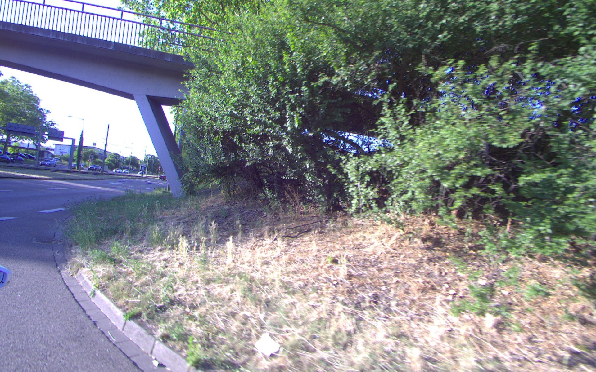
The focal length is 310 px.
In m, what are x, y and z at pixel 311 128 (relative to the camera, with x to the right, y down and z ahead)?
(0.23, -1.16, 5.62)

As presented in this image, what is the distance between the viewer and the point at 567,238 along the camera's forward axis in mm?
2990

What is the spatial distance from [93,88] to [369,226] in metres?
14.1

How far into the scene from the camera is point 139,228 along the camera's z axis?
6.96 m

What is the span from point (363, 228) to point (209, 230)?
3.30 meters

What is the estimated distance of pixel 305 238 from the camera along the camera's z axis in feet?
18.2

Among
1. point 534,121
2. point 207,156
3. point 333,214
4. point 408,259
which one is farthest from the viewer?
point 207,156

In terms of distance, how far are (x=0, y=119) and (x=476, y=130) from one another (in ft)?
297

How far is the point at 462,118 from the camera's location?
312 centimetres

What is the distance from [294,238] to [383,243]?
5.12 feet

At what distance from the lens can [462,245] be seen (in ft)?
15.3

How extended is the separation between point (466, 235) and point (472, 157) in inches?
92.0

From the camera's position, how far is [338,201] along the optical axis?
23.1ft

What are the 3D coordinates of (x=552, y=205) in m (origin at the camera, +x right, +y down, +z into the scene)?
(2.71, 0.11, 3.28)

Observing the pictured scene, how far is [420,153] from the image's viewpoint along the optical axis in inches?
138

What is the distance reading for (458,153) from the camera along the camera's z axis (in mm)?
3022

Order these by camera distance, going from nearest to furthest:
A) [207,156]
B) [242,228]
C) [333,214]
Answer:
[242,228] < [333,214] < [207,156]

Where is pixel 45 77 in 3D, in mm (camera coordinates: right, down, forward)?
(-11591, -5141, 13975)

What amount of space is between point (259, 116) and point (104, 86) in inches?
412

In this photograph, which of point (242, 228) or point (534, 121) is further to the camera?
point (242, 228)

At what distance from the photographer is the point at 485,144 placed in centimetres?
310

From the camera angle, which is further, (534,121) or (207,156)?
(207,156)
